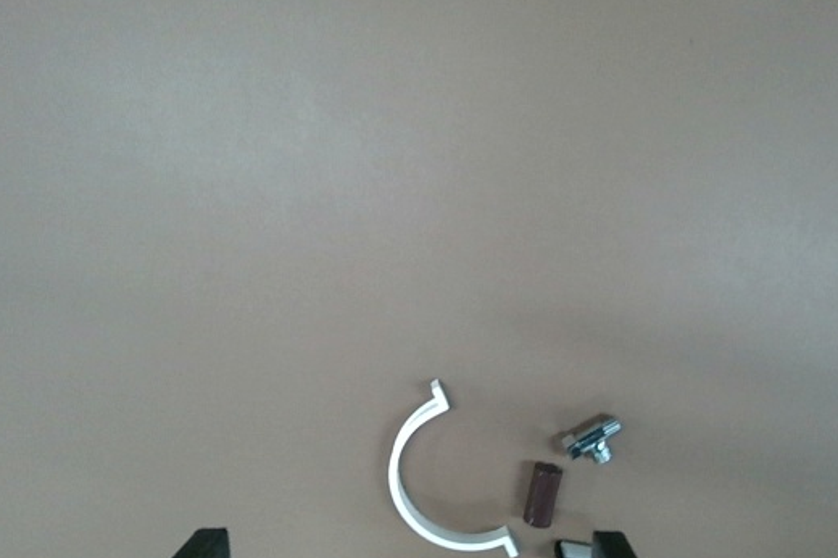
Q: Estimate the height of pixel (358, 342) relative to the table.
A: about 0.0 inches
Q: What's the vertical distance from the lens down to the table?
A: about 24.2 inches
